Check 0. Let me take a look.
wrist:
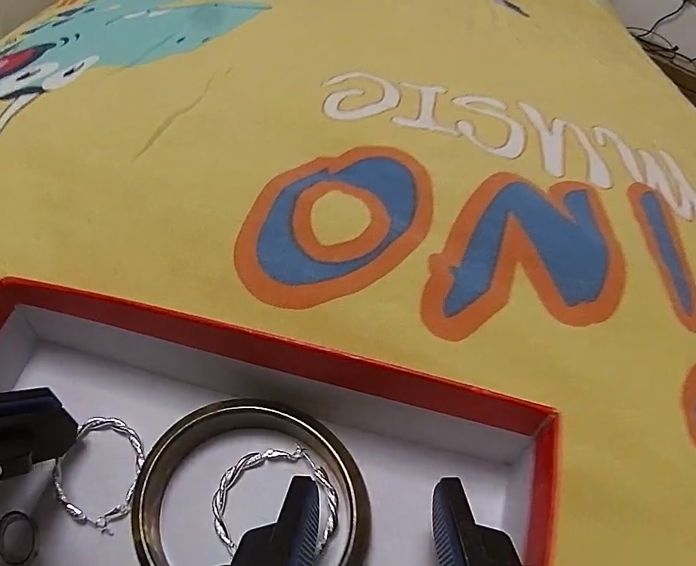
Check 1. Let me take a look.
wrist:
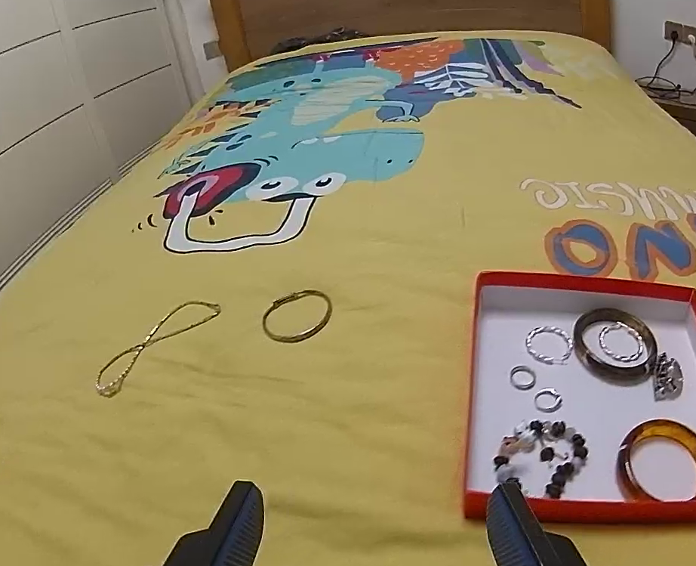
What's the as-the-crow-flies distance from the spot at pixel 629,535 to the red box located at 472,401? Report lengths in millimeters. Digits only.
149
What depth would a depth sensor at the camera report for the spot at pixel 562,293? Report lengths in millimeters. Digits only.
370
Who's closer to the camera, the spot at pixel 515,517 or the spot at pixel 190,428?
spot at pixel 515,517
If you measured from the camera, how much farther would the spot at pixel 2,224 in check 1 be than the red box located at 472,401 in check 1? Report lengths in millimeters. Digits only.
725
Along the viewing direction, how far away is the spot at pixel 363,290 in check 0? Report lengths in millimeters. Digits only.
186
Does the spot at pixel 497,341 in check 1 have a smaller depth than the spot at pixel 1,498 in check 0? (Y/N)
N.
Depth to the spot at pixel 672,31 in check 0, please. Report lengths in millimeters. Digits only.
1164
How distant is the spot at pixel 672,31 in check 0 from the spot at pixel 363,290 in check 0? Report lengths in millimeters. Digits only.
1746
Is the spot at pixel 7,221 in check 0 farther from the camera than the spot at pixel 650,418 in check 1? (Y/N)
N.
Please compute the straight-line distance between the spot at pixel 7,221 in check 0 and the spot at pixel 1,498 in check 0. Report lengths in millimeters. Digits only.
168
